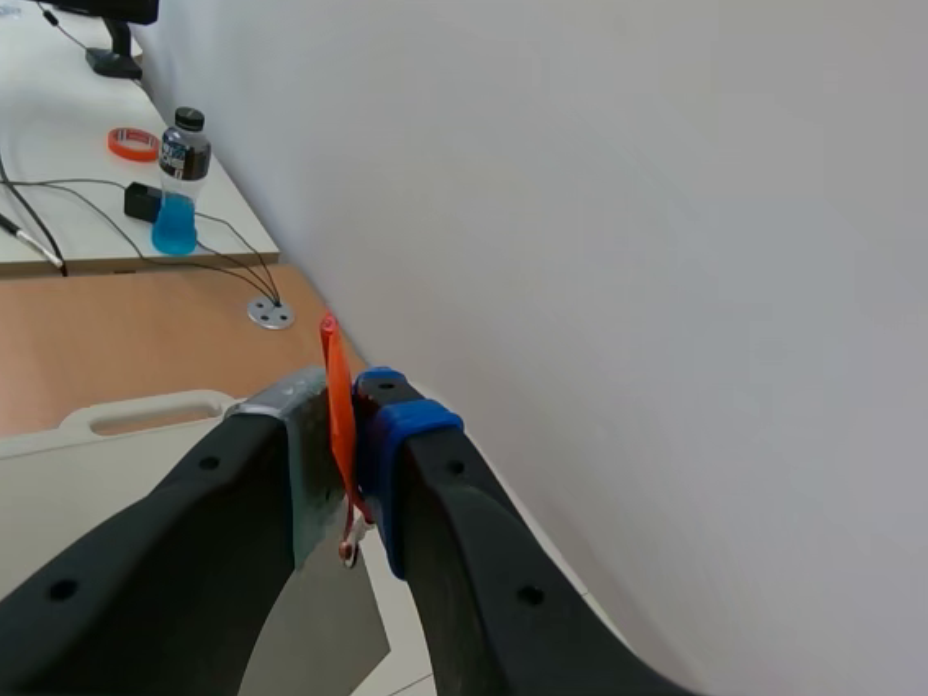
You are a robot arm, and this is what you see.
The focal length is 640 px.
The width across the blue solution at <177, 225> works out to 6.0 centimetres.
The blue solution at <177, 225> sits 97.0 centimetres from the camera.
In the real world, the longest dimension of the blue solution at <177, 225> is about 8.9 centimetres.
